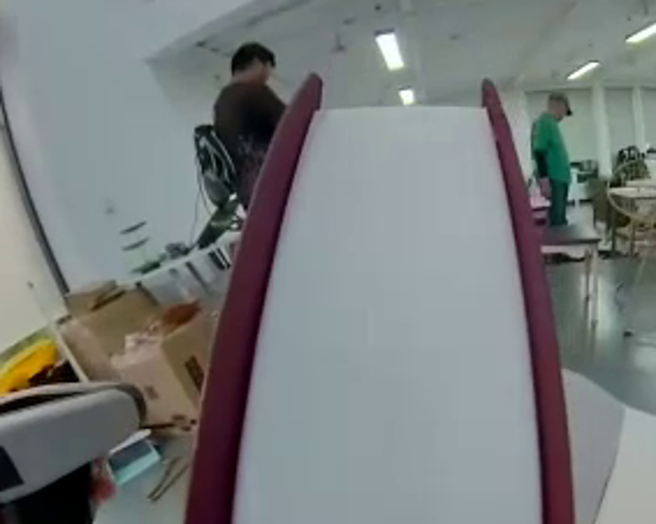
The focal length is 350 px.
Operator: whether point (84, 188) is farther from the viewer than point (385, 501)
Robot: yes
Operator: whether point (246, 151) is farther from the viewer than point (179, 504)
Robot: yes
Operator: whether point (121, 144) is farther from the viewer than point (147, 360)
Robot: yes
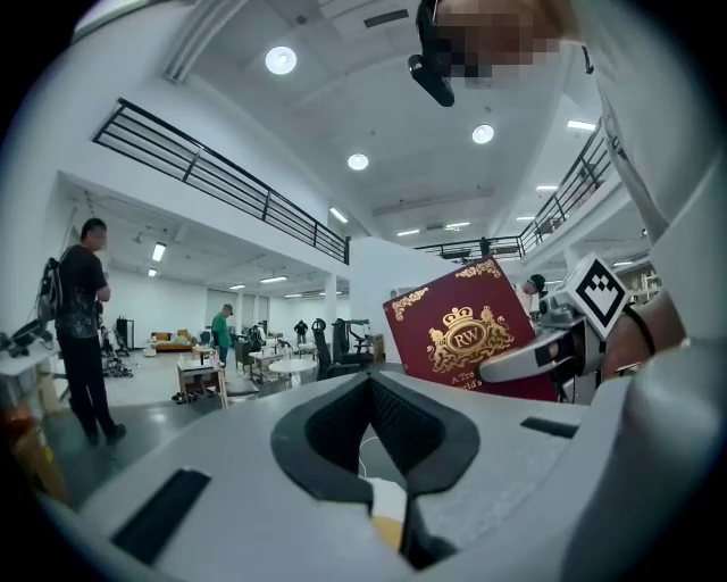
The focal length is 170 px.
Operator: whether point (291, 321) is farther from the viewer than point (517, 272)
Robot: yes
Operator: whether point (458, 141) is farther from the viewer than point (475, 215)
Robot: no
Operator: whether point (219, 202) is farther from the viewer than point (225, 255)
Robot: no
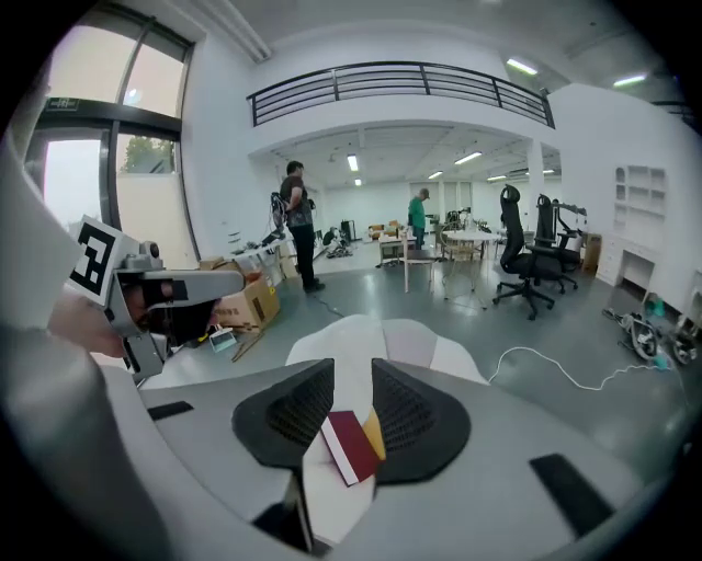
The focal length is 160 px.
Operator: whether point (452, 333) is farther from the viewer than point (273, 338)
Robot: no
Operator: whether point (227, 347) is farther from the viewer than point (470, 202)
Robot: no
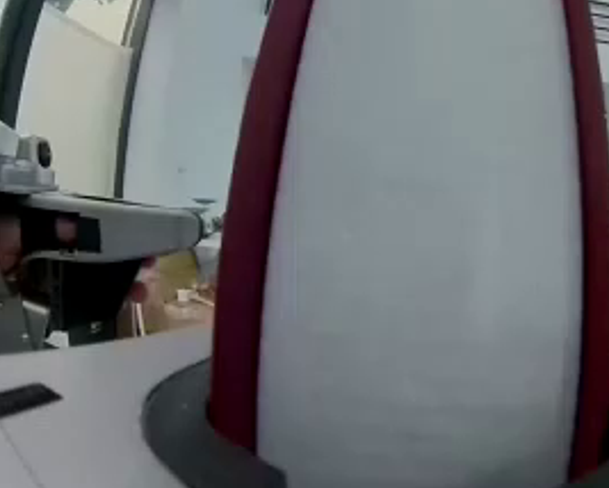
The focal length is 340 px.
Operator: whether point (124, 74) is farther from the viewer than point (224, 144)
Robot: no
